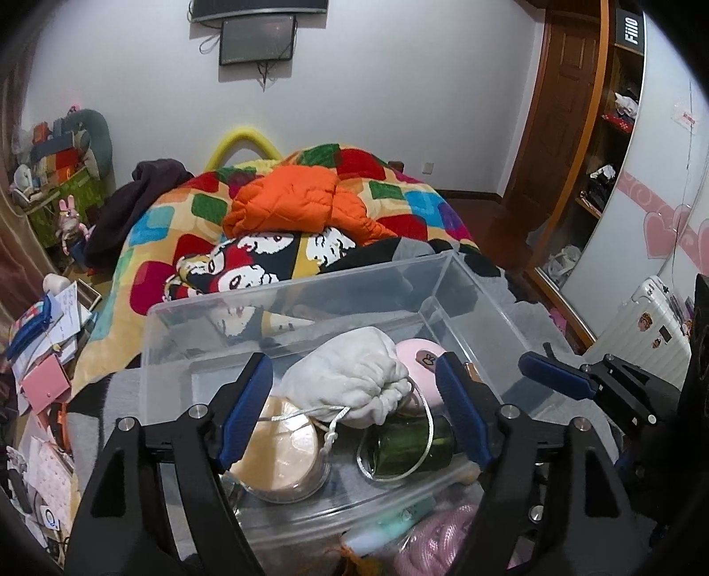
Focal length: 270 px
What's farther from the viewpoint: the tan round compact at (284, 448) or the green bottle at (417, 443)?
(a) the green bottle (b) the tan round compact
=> a
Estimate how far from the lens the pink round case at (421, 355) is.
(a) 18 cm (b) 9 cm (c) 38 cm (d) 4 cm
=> a
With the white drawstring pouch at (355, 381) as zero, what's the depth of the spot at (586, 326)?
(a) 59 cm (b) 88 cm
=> b
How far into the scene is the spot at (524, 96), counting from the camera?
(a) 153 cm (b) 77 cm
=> a
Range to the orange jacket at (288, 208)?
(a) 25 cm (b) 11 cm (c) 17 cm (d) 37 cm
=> d
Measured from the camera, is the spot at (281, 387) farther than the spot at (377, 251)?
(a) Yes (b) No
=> b
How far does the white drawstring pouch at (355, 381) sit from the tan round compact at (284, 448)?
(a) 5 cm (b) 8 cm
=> a
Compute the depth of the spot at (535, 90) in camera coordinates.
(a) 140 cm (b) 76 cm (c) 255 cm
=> a
